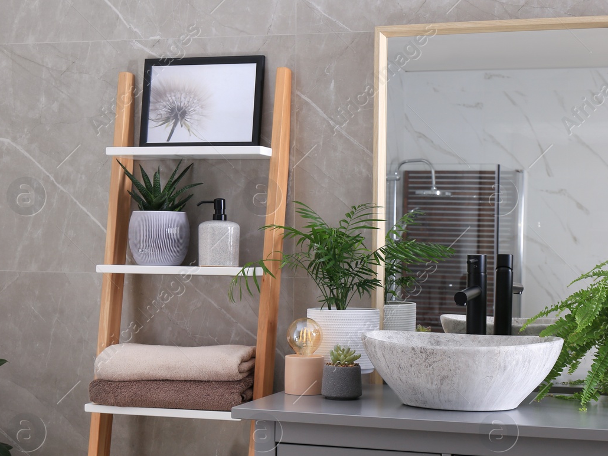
the wooden framed mirror at pixel column 515, row 147 distance from viewpoint: 2.3 m
real distance the wooden framed mirror at pixel column 515, row 147 to the grey textured soap dispenser at pixel column 218, row 239: 0.7 m
the folded towel at pixel column 172, row 394 depth value: 2.3 m
